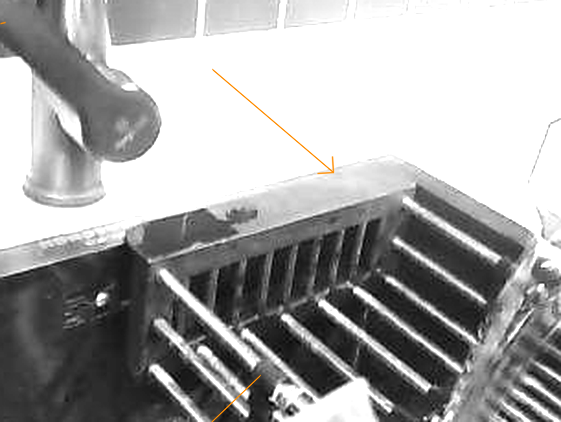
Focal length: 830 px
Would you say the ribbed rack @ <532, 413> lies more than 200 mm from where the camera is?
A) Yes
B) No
A)
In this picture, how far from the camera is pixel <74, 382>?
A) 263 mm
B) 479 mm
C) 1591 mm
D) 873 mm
B)
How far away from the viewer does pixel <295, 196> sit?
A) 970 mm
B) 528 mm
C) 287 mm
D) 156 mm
B)
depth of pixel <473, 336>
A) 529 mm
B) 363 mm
A)
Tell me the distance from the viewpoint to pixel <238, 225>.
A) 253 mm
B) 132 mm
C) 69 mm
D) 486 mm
D)
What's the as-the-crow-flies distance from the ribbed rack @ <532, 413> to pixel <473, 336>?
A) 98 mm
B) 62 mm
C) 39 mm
B)
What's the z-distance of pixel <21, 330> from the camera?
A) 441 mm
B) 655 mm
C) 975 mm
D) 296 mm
A)
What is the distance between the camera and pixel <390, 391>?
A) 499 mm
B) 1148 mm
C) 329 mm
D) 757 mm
A)
